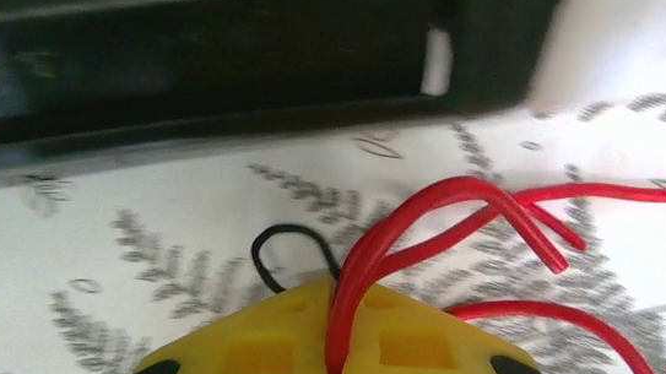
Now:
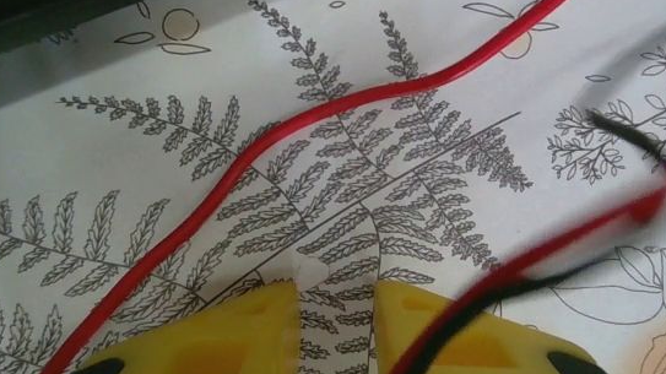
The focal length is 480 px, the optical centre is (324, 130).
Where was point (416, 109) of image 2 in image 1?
[580, 272]
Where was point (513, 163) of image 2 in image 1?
[664, 357]
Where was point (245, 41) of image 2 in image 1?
[436, 157]
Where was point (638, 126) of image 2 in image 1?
out of view
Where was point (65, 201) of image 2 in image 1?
[230, 263]
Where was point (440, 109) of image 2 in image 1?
[604, 279]
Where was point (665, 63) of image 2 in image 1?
out of view
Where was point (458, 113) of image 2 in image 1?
[620, 288]
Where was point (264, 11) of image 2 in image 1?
[460, 133]
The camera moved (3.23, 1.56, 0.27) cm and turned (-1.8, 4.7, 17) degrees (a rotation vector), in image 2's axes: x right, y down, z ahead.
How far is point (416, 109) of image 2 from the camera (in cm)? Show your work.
Same point in image 1: (580, 272)
Lens distortion: small
Corrected for the turn = (580, 272) rotated by (1.8, -4.7, -17) degrees = (557, 179)
Disparity in x = 557 − 416 = 141 px
Pixels from centre = 557 − 324 = 233 px
Depth = (focal length × move right − pixels from centre × move ahead) ÷ disparity = (480 × 3.23 − 233 × 0.27) ÷ 141 = (1550.4 − 62.91) ÷ 141 = 1487.49 ÷ 141 = 10.5 cm
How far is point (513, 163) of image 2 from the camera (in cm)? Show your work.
Same point in image 1: (664, 357)
Lens distortion: small
Corrected for the turn = (664, 357) rotated by (1.8, -4.7, -17) degrees = (650, 231)
Disparity in x = 650 − 513 = 137 px
Pixels from centre = 650 − 324 = 326 px
Depth = (focal length × move right − pixels from centre × move ahead) ÷ disparity = (480 × 3.23 − 326 × 0.27) ÷ 137 = (1550.4 − 88.02) ÷ 137 = 1462.38 ÷ 137 = 10.7 cm
